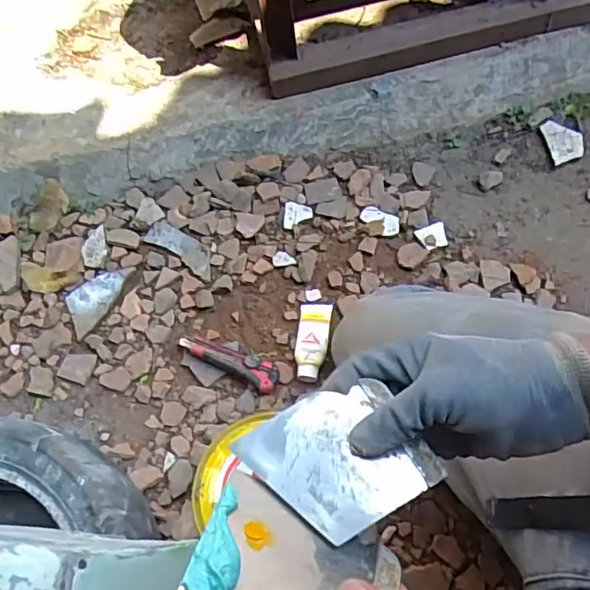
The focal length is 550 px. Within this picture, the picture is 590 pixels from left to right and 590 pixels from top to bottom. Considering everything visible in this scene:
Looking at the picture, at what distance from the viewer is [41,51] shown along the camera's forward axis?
98.1 cm

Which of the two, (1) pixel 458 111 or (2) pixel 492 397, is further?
(1) pixel 458 111

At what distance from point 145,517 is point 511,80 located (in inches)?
32.64

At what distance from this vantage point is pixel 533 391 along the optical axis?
1.016 ft

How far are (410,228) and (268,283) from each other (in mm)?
226

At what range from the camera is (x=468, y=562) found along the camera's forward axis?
62.2 centimetres

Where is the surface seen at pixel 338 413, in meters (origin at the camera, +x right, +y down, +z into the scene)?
(0.030, 0.081, 0.376)

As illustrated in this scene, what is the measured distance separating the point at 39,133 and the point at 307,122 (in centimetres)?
43.2

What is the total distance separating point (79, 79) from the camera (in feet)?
3.101

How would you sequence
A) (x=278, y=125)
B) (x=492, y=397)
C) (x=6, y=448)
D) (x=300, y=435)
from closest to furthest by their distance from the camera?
(x=492, y=397)
(x=300, y=435)
(x=6, y=448)
(x=278, y=125)

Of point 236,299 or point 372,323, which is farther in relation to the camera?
point 236,299

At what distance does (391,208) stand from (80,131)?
0.512 metres

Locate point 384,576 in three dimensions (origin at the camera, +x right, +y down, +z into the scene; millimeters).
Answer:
(55, 171, 335)

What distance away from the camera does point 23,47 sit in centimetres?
98.8

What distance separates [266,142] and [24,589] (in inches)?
27.19

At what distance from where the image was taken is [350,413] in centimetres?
37.5

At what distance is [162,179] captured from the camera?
884mm

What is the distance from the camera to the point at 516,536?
449 millimetres

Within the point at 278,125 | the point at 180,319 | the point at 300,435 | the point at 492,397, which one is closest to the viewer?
the point at 492,397

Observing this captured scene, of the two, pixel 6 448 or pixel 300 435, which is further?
pixel 6 448

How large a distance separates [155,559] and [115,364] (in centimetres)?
35.8

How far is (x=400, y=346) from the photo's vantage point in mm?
370

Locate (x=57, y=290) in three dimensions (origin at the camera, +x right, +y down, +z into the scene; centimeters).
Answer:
(-35.4, -0.7, 82.5)
